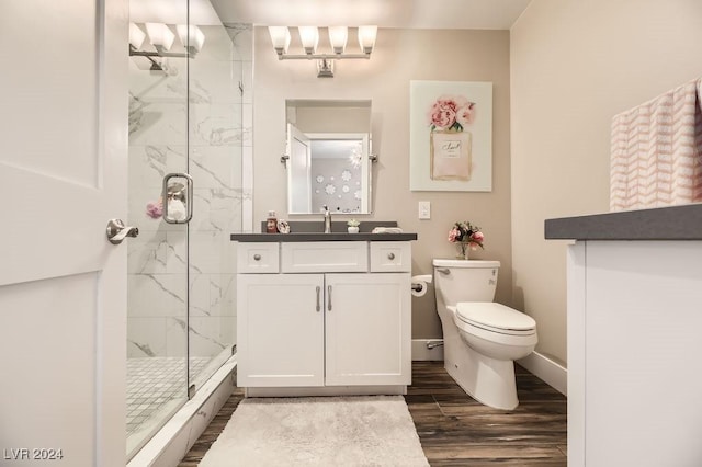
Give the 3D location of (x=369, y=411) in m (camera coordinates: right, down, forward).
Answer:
(0.09, 0.88, 1.65)

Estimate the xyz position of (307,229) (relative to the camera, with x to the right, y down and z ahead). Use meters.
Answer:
(-0.31, -0.03, 2.39)

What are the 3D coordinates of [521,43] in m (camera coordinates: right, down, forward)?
(1.17, -1.31, 2.30)

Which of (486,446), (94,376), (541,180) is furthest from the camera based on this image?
(541,180)

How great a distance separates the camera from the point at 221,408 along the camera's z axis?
1724 mm

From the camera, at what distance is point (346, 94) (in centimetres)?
240

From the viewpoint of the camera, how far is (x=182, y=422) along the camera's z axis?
4.44 feet

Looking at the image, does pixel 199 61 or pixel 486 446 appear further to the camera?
pixel 199 61

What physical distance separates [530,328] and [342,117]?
175 cm

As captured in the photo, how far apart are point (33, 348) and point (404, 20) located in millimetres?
2593

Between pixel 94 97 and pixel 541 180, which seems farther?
pixel 541 180

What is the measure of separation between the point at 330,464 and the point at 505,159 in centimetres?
219

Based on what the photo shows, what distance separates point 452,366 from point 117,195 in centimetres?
198

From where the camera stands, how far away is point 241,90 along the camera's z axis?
2383mm

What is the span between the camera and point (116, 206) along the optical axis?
0.86 metres

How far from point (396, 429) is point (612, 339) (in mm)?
1202

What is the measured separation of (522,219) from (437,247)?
0.60 meters

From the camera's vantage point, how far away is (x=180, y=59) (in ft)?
5.71

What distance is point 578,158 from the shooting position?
175cm

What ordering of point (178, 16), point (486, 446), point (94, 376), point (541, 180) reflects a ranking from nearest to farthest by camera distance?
1. point (94, 376)
2. point (486, 446)
3. point (178, 16)
4. point (541, 180)

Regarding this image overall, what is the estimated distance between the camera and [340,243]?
1813mm

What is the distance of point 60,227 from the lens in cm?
65

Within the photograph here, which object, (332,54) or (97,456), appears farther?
(332,54)
